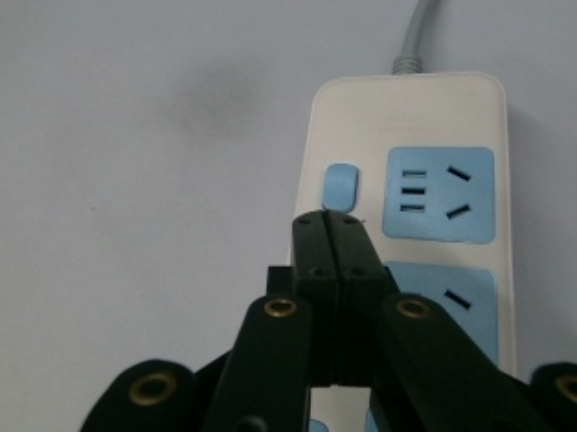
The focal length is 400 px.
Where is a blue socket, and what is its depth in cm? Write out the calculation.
Pixel: (440, 193)
Edge pixels: (386, 195), (495, 195)
Size in pixels = 495 − 386 = 109 px
True size ≈ 3.4 cm
Distance from the camera = focal length × true size ÷ size in pixels = 400 × 3.4 ÷ 109 = 12.5 cm
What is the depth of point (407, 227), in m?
0.130
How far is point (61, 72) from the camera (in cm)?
25.9
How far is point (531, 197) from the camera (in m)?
0.151
